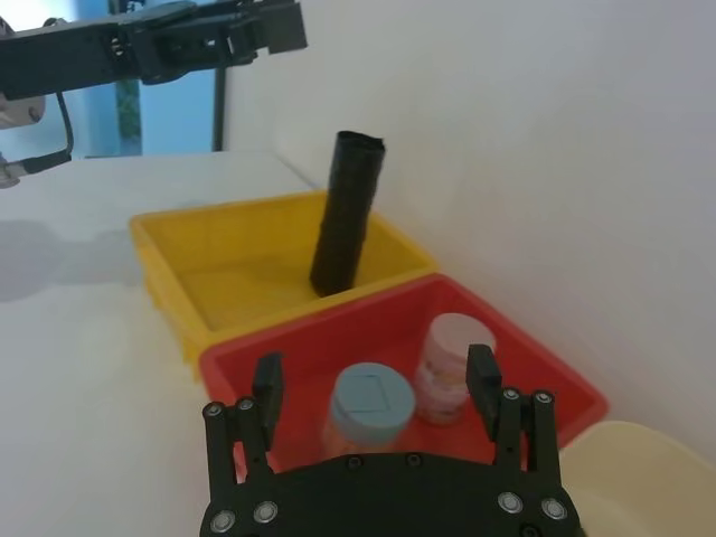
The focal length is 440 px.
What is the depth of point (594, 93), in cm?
34.1
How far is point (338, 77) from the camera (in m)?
0.585
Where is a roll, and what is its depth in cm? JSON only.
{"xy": [345, 214], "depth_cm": 39.7}
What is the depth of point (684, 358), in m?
0.332
